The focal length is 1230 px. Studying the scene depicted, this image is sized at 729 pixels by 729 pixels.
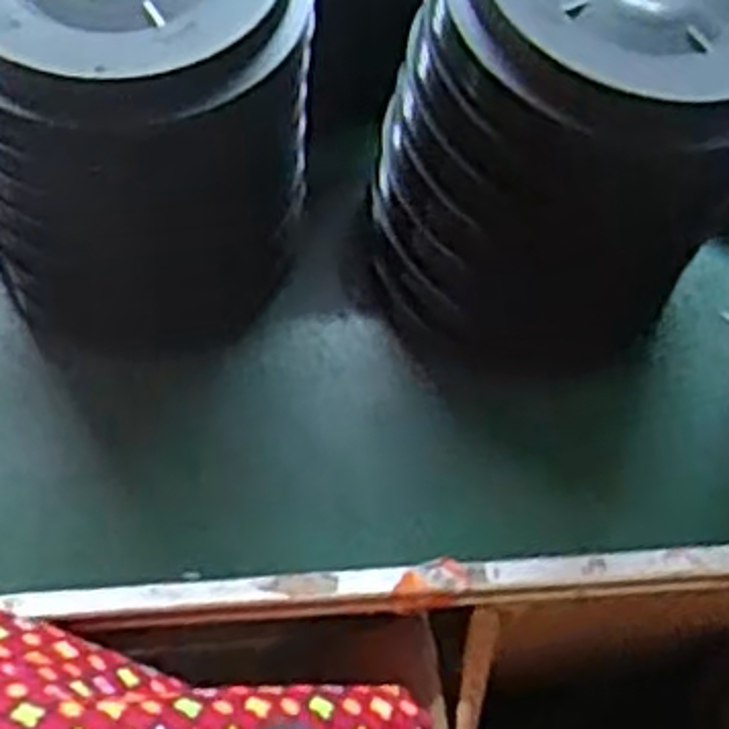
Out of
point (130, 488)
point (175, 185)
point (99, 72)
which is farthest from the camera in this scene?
point (130, 488)

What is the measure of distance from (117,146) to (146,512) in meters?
0.137

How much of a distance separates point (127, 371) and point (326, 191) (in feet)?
0.374

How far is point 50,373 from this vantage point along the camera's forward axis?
0.463 metres

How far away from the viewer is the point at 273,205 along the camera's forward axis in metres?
0.422

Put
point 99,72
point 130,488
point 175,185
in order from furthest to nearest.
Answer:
point 130,488, point 175,185, point 99,72

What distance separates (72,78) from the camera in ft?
1.140

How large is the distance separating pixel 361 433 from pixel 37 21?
0.611 ft

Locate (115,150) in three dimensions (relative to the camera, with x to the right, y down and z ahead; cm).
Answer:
(-7.6, -6.5, 37.4)

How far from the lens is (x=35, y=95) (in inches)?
13.85

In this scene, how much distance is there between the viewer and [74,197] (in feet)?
1.294

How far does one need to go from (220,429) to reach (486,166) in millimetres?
140

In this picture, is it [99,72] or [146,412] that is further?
[146,412]

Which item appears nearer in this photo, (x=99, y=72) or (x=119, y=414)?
(x=99, y=72)

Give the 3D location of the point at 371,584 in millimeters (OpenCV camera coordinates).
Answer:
(2, 76, 428)

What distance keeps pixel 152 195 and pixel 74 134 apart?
0.044 m

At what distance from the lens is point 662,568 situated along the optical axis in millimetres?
438

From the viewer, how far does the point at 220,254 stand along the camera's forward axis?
441 mm

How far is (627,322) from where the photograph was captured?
1.554 ft

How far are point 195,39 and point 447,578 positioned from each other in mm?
200

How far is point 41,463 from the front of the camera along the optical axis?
445mm

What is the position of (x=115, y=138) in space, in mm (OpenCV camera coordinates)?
(-75, -68, 367)

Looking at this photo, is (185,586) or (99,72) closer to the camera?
(99,72)
